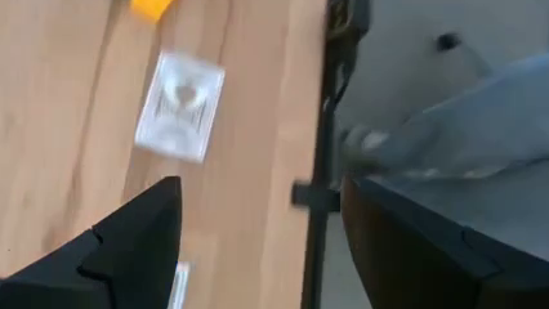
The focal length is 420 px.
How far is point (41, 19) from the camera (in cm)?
39.0
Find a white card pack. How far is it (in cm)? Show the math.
Pixel: (174, 125)
Endpoints: (167, 154), (191, 57)
Apparent size = sqrt((191 - 167)**2 + (154 - 57)**2) = 100 px
Physical size ~ 9.4 cm
Distance = focal length * physical size / apparent size = 420 * 9.4 / 100 = 39.5 cm
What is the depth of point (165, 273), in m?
0.09
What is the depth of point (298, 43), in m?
0.46
